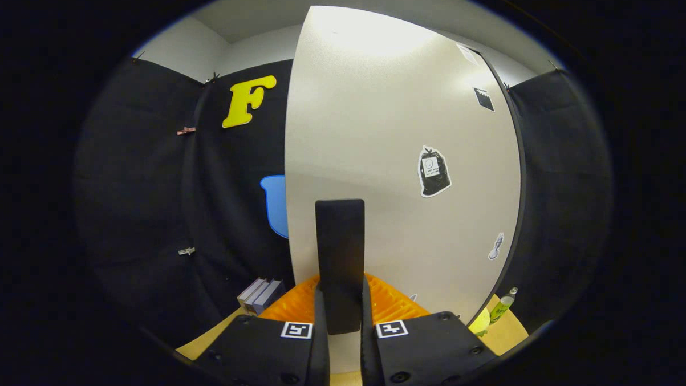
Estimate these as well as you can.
Of the spot at (x=275, y=155) and the spot at (x=246, y=306), the one with the larger depth is the spot at (x=275, y=155).
From where the picture was taken, the spot at (x=235, y=269) is about 71 centimetres away.
The spot at (x=244, y=205) appears at a camera distance of 72 centimetres.
From the lens, the spot at (x=236, y=227) is about 71 centimetres away.
In camera coordinates, the spot at (x=196, y=249) has a depth of 65 centimetres.
The spot at (x=274, y=214) has a depth from the camera of 73 centimetres.
